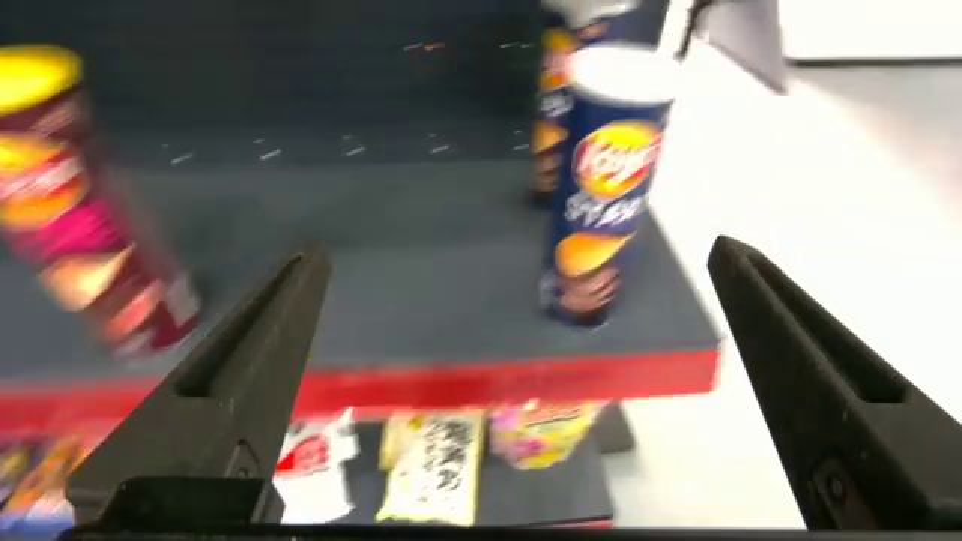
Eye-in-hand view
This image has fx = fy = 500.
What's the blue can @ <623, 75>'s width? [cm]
5.9 cm
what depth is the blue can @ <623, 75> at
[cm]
29.9 cm
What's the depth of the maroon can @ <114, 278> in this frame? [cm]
32.5 cm
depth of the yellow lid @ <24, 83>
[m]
0.253 m
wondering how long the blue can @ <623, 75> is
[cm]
20.7 cm
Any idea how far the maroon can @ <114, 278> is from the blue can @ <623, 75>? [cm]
34.9 cm
